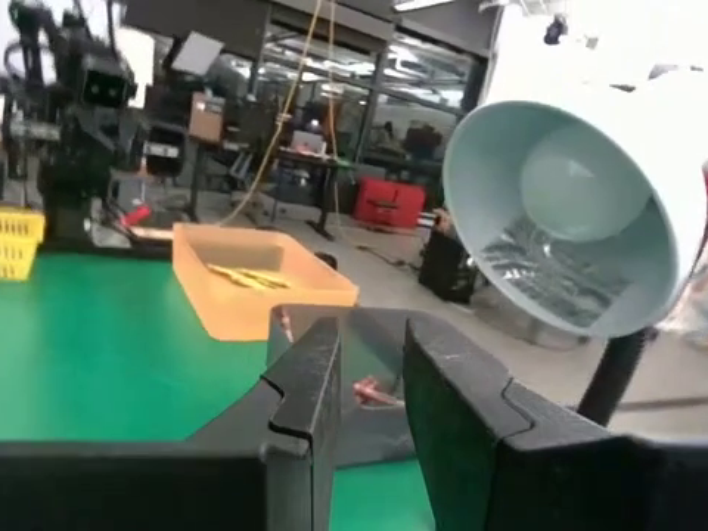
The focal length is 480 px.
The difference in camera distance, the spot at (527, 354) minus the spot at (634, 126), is 2.9 m.
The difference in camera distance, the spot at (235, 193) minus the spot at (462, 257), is 1.2 m.
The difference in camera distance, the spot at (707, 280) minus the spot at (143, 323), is 3.9 m.
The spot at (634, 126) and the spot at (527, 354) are 3.1 m apart.
